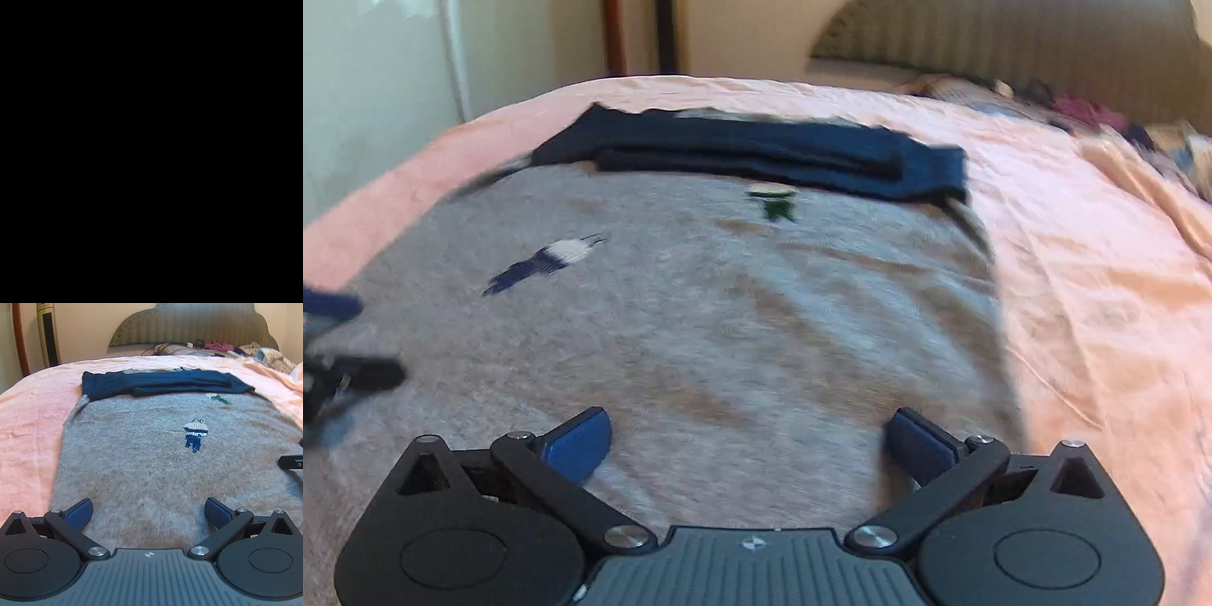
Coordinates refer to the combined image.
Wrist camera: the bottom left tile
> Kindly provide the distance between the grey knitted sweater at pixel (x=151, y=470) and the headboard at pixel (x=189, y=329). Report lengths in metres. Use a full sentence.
The distance of the grey knitted sweater at pixel (x=151, y=470) from the headboard at pixel (x=189, y=329) is about 1.593m.
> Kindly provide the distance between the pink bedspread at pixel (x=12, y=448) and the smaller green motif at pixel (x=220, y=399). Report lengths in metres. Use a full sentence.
The distance of the pink bedspread at pixel (x=12, y=448) from the smaller green motif at pixel (x=220, y=399) is about 0.398m.
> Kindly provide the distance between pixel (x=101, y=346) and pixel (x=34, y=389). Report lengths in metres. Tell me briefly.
The distance of pixel (x=101, y=346) from pixel (x=34, y=389) is about 1.050m.
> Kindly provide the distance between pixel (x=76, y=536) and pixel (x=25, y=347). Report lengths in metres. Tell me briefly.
The distance of pixel (x=76, y=536) from pixel (x=25, y=347) is about 1.656m.
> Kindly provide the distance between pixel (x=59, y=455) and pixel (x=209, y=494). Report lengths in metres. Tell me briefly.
The distance of pixel (x=59, y=455) from pixel (x=209, y=494) is about 0.178m.
